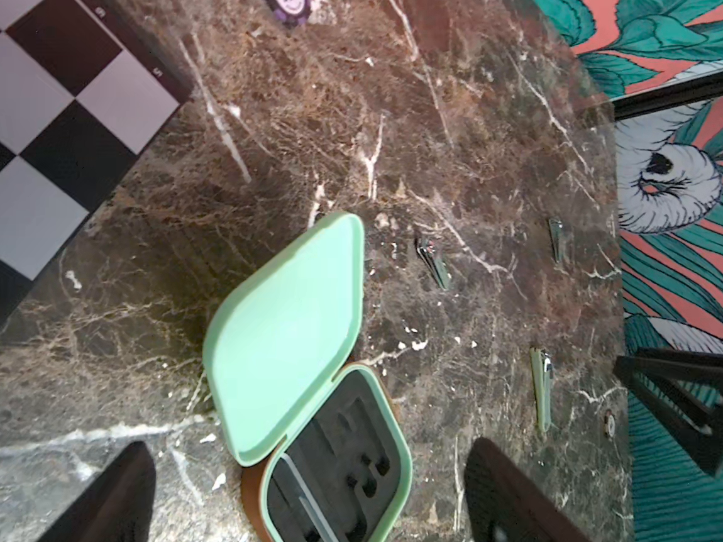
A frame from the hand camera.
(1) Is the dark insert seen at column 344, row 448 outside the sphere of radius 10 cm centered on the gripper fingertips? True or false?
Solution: True
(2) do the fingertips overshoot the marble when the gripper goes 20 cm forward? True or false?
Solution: False
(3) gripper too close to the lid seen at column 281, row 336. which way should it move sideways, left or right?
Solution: Right
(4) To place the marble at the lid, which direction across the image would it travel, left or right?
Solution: Left
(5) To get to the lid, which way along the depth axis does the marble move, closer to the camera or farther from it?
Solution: Closer
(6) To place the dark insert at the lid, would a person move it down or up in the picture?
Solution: Up
